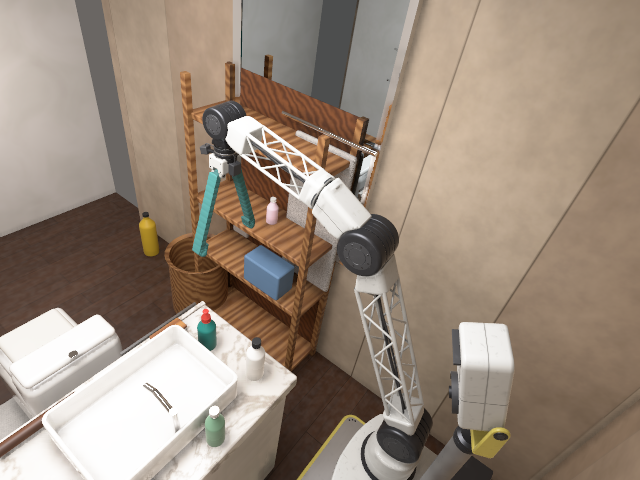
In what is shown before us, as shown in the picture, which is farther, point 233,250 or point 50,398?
point 233,250

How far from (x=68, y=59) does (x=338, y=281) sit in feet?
7.84

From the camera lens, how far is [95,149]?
3190 millimetres

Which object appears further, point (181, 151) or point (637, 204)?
point (181, 151)

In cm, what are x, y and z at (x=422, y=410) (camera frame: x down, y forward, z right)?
(54.5, 128.7, 32.8)

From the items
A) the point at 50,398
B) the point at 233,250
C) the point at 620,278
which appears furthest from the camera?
the point at 233,250

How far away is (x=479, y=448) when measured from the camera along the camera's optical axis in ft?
2.53

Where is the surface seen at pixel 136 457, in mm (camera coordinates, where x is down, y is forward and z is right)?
(657, 1216, -554)

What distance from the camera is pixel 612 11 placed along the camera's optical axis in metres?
1.02

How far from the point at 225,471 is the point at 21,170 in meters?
2.61

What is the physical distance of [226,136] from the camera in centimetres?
107.2

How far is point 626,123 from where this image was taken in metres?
1.11

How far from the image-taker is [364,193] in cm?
172.0

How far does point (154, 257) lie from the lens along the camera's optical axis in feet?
9.80

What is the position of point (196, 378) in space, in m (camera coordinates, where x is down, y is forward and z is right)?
(0.495, 1.437, -0.441)

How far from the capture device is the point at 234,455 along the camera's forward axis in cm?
140.8

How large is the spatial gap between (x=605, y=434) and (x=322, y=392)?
4.439ft

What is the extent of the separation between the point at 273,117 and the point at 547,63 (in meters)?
1.11

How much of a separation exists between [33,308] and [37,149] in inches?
44.84

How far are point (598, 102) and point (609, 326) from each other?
0.76 m

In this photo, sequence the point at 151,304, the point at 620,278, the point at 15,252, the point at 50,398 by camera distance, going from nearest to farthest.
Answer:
the point at 620,278 → the point at 50,398 → the point at 151,304 → the point at 15,252

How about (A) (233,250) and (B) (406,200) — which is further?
(A) (233,250)

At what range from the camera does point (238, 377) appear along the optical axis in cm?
147.2
